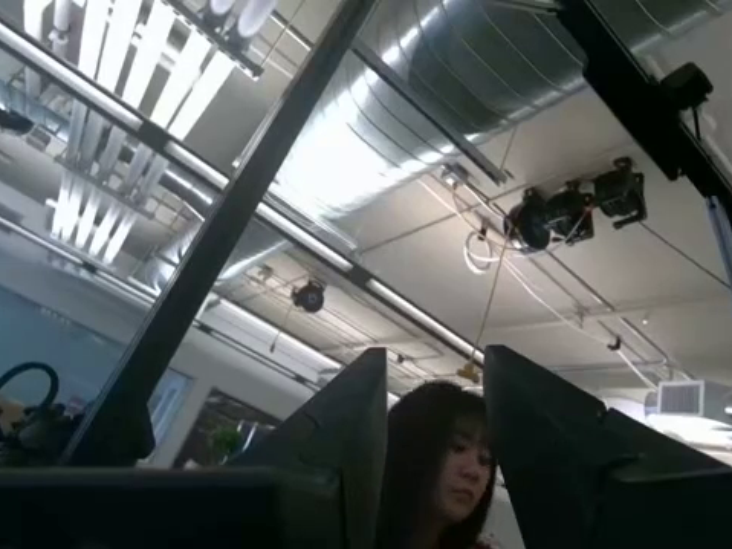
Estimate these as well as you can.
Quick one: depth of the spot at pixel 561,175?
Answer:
1.956 metres
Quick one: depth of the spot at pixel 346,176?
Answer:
1.803 metres
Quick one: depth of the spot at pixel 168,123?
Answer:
2.178 metres
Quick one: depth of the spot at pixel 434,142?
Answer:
1.515 metres
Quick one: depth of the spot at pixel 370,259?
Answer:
2.903 metres
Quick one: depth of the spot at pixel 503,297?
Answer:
2.764 metres
